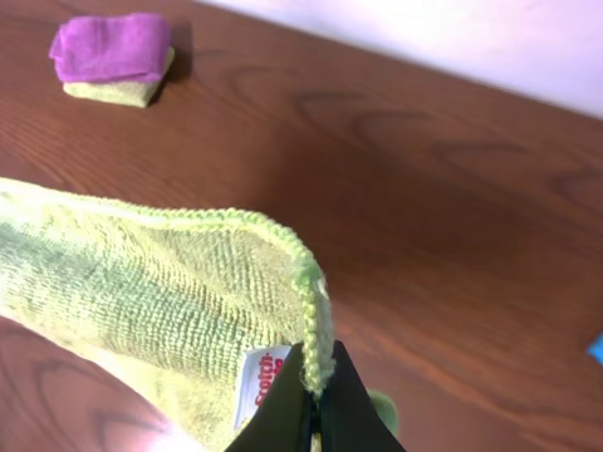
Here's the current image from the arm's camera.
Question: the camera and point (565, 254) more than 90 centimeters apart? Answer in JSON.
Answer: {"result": false}

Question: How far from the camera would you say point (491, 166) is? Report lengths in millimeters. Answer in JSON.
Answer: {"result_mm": 460}

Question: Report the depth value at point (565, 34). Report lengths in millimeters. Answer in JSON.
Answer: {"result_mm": 407}

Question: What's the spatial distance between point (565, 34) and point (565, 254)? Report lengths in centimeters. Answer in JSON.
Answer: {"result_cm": 22.7}

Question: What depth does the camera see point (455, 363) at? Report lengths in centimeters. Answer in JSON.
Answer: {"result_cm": 41.0}

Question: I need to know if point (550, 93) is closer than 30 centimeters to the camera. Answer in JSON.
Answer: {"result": false}

